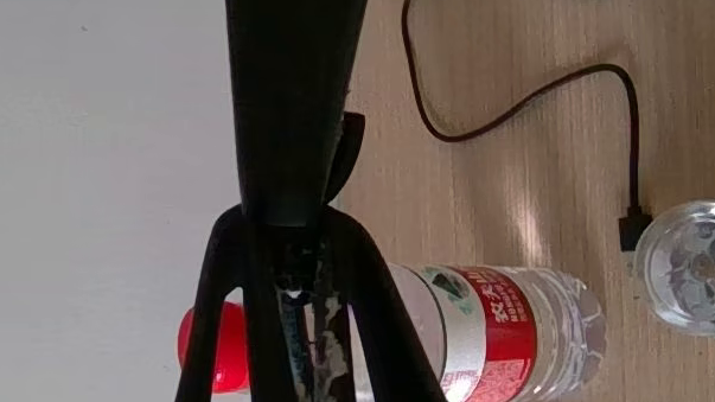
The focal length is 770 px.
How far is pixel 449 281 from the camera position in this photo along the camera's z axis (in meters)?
0.33

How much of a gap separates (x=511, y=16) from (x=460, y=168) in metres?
0.09

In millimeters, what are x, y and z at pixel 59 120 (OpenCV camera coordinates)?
(-173, -48, 432)

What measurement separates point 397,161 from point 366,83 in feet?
0.22

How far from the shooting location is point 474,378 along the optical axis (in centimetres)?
32.2

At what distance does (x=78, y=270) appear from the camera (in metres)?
0.43

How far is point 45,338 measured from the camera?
1.347ft

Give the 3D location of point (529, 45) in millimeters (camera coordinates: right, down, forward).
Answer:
(88, -81, 437)

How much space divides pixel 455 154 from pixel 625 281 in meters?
0.13

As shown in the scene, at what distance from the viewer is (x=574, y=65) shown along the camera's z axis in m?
0.41

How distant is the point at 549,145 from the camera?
423mm

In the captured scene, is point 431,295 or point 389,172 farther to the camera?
point 389,172

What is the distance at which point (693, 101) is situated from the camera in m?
0.37

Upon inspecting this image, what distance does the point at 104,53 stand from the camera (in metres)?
0.46

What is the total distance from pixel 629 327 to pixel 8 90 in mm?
345

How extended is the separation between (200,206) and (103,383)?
0.416ft

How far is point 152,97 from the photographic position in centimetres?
47.1

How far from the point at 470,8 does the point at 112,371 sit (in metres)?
0.30

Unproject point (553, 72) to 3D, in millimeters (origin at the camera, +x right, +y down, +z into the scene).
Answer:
(97, -65, 424)

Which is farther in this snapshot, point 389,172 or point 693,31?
point 389,172
